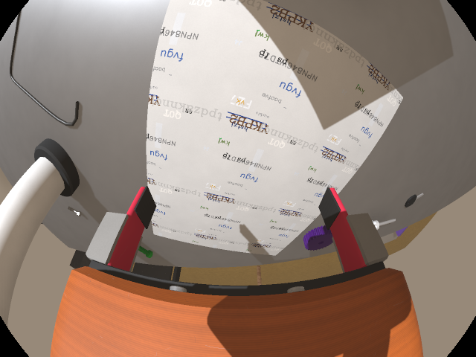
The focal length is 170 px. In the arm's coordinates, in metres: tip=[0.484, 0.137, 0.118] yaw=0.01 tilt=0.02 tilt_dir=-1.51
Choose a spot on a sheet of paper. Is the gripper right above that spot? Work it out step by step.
Sheet of paper: at (254, 123)
Where the gripper would land: (237, 145)
Offset right in the image ≈ 0.013 m
Offset up in the image ≈ 0.021 m
Image right, in the arm's axes = (cos(yaw), sin(yaw)) = (cos(0.01), sin(0.01)) = (1.000, 0.010)
Image up, in the arm's axes = (-sin(yaw), cos(yaw)) = (-0.010, 1.000)
Move = offset right · image right + offset up · image up = 0.013 · (1.000, 0.010) + 0.021 · (-0.010, 1.000) = (0.013, 0.021) m
New position = tip + move = (0.484, 0.137) + (0.013, 0.021) = (0.497, 0.158) m
Distance to move = √(0.013² + 0.021²) = 0.025 m
Lined up (within 0.02 m)? 0.025 ≥ 0.02, so no
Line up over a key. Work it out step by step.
Key: at (412, 199)
Where the gripper would land: (237, 145)
Offset right in the image ≈ 0.312 m
Offset up in the image ≈ -0.080 m
Image right, in the arm's axes = (cos(yaw), sin(yaw)) = (cos(0.01), sin(0.01)) = (1.000, 0.010)
Image up, in the arm's axes = (-sin(yaw), cos(yaw)) = (-0.010, 1.000)
Move = offset right · image right + offset up · image up = 0.312 · (1.000, 0.010) + (-0.080) · (-0.010, 1.000) = (0.313, -0.077) m
New position = tip + move = (0.484, 0.137) + (0.313, -0.077) = (0.797, 0.060) m
Distance to move = √(0.313² + (-0.077)²) = 0.322 m
Lined up before moving (within 0.02 m)? 0.322 ≥ 0.02, so no
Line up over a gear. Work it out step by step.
Gear: at (317, 236)
Where the gripper would land: (237, 145)
Offset right in the image ≈ 0.113 m
Offset up in the image ≈ -0.129 m
Image right, in the arm's axes = (cos(yaw), sin(yaw)) = (cos(0.01), sin(0.01)) = (1.000, 0.010)
Image up, in the arm's axes = (-sin(yaw), cos(yaw)) = (-0.010, 1.000)
Move = offset right · image right + offset up · image up = 0.113 · (1.000, 0.010) + (-0.129) · (-0.010, 1.000) = (0.114, -0.128) m
New position = tip + move = (0.484, 0.137) + (0.114, -0.128) = (0.598, 0.009) m
Distance to move = √(0.114² + (-0.128)²) = 0.171 m
Lined up before moving (within 0.02 m)? 0.171 ≥ 0.02, so no
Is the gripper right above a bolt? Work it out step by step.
Bolt: at (146, 251)
Where the gripper would land: (237, 145)
Offset right in the image ≈ -0.170 m
Offset up in the image ≈ -0.209 m
Image right, in the arm's axes = (cos(yaw), sin(yaw)) = (cos(0.01), sin(0.01)) = (1.000, 0.010)
Image up, in the arm's axes = (-sin(yaw), cos(yaw)) = (-0.010, 1.000)
Move = offset right · image right + offset up · image up = -0.170 · (1.000, 0.010) + (-0.209) · (-0.010, 1.000) = (-0.168, -0.211) m
New position = tip + move = (0.484, 0.137) + (-0.168, -0.211) = (0.316, -0.074) m
Distance to move = √((-0.168)² + (-0.211)²) = 0.270 m
Lined up (within 0.02 m)? 0.270 ≥ 0.02, so no
